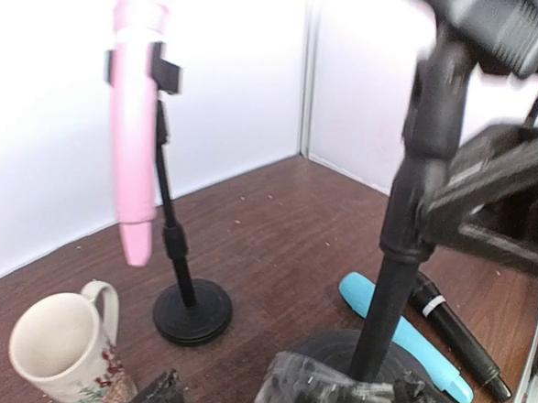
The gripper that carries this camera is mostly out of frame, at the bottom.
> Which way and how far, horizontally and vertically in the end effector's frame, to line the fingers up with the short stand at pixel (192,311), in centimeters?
12.7 cm to the left, then 16.9 cm down
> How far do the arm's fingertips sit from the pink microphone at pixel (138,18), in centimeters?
23.8 cm
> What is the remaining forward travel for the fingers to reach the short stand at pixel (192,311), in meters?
0.238 m
